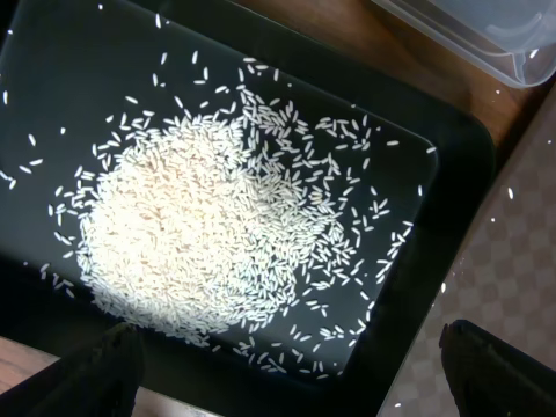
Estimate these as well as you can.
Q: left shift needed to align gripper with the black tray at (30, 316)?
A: Yes.
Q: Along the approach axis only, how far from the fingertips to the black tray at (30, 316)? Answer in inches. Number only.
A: 3.2
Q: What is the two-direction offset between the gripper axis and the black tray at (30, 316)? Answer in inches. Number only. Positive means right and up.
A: (-5.4, -2.6)
